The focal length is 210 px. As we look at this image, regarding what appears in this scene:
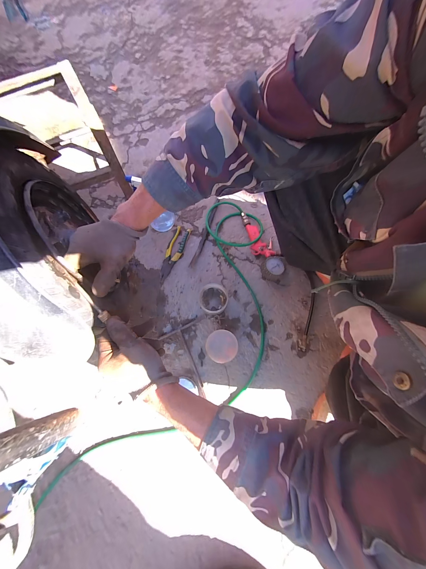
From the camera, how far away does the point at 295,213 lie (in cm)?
36.1

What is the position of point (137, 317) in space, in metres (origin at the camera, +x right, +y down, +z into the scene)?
(-0.227, 0.098, 0.622)

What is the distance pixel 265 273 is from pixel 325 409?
372 millimetres

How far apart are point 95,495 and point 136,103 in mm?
1323

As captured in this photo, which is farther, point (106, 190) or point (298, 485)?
point (106, 190)

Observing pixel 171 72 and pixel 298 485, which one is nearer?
pixel 298 485

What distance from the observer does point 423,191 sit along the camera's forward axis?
16.8cm

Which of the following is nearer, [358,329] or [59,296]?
[358,329]

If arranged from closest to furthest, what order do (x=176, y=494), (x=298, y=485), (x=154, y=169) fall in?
1. (x=298, y=485)
2. (x=154, y=169)
3. (x=176, y=494)

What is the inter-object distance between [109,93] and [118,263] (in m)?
1.033

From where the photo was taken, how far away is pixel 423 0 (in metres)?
0.136

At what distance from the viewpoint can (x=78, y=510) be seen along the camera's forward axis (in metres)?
0.478

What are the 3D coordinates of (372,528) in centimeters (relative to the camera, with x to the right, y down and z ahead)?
(13.8, 21.1, 17.9)

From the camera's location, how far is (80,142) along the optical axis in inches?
31.22

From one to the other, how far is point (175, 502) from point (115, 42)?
1804 mm

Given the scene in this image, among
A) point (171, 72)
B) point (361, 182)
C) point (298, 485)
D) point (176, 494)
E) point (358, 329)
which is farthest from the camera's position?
point (171, 72)

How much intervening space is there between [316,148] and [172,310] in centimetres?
50.9

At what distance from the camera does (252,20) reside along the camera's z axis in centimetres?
104.3

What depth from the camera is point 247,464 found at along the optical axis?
254 mm

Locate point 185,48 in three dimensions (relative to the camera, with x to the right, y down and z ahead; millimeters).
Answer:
(-131, -1138, 1001)

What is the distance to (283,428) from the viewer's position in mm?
294

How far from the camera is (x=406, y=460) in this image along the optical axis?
18.9cm

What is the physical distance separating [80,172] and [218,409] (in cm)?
92.6
